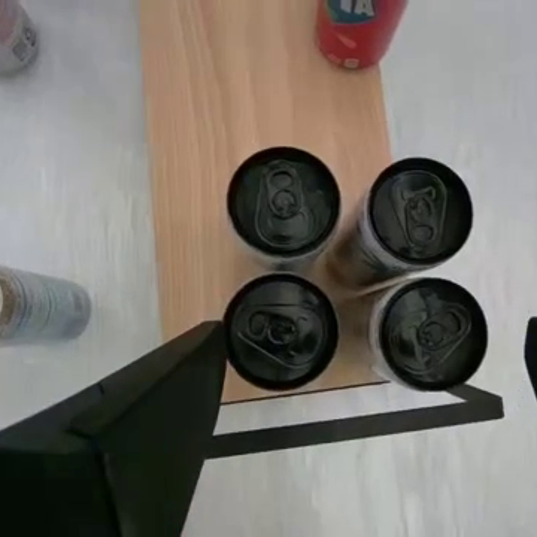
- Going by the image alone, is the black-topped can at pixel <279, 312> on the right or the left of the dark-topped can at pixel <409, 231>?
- left
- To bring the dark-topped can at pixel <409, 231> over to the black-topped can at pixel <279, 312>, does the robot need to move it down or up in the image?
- down
